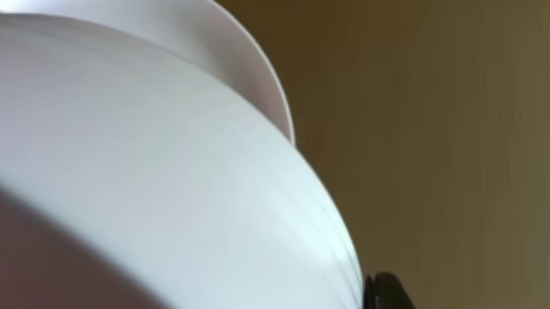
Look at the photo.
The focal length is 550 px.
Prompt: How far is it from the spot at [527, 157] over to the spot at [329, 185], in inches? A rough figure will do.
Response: Approximately 8 in

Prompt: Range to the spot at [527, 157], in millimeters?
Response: Approximately 543 mm

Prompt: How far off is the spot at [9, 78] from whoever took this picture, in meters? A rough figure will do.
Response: Approximately 0.06 m

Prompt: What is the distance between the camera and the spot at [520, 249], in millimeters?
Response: Approximately 557 mm

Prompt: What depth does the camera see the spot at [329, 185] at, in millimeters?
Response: Approximately 596 mm

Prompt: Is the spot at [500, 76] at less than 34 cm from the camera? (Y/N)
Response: N

